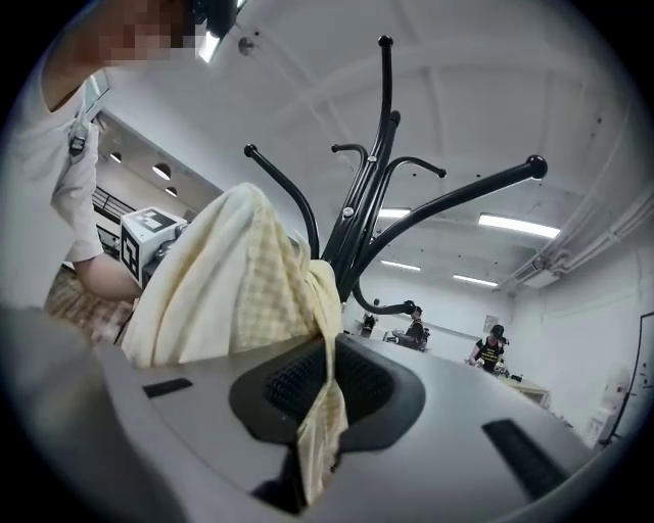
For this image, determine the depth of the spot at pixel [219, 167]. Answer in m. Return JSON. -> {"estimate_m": 2.20}
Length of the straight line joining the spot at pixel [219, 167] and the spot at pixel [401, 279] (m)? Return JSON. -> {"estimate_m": 5.87}
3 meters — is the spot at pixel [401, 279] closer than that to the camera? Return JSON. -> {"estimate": false}
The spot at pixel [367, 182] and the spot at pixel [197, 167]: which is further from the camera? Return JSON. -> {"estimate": "spot at pixel [197, 167]"}
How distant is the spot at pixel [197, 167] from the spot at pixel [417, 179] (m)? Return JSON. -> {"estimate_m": 3.81}
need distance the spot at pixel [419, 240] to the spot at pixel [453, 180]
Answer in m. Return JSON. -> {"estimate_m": 1.94}
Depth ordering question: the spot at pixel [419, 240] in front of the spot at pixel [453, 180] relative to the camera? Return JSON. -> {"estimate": false}
